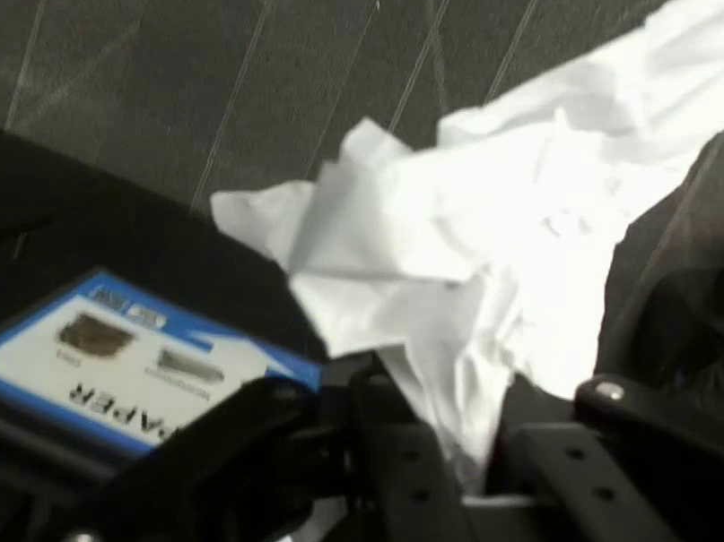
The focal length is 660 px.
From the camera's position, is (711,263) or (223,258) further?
(711,263)

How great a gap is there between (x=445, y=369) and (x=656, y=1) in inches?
37.57

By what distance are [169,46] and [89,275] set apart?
1.720ft

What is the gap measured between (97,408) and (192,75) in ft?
2.280

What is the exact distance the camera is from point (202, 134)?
0.963 meters

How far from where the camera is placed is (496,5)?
0.918 metres

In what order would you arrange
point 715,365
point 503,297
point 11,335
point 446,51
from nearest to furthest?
point 503,297 → point 11,335 → point 715,365 → point 446,51

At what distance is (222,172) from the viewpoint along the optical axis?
977 millimetres

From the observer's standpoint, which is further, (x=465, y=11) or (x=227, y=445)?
(x=465, y=11)

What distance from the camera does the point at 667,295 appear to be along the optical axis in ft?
3.237

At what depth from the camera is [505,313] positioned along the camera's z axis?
0.128m

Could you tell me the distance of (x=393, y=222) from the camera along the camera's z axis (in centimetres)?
12.3

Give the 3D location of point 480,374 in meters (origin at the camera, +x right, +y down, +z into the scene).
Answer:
(0.021, 0.019, 0.124)

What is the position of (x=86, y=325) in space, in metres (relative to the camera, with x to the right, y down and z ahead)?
(-0.194, 0.039, 0.445)

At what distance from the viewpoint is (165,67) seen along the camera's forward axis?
93.8cm

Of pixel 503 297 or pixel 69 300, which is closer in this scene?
pixel 503 297

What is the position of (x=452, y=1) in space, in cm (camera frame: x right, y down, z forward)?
(12.2, -37.0, 91.6)

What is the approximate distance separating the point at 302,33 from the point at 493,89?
280mm

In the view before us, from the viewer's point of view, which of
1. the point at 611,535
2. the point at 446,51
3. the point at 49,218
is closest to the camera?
the point at 611,535

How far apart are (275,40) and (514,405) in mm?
892

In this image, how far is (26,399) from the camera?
33.8 centimetres

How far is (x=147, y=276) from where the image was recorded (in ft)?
1.930

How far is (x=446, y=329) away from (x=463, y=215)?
0.022 metres
